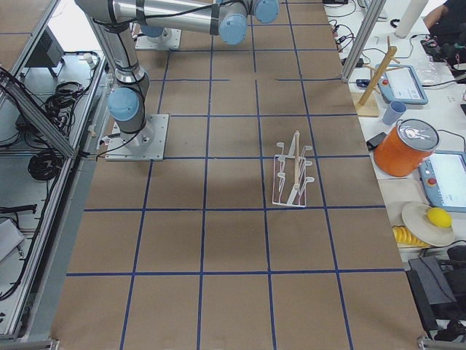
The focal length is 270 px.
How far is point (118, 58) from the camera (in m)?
0.986
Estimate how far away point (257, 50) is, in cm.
153.3
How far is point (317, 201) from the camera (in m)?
1.076
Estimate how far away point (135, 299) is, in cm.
90.6
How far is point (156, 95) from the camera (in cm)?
136.1
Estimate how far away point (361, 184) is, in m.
1.109
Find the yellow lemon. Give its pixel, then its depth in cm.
(439, 216), 103.9 cm
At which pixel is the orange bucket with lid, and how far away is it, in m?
(412, 141), 1.058 m
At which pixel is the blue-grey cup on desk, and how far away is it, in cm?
(396, 109), 130.1 cm
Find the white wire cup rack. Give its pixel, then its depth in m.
(290, 180), 1.118 m
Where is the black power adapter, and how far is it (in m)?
(371, 144), 1.254 m
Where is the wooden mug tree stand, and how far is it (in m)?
(368, 105), 1.406 m
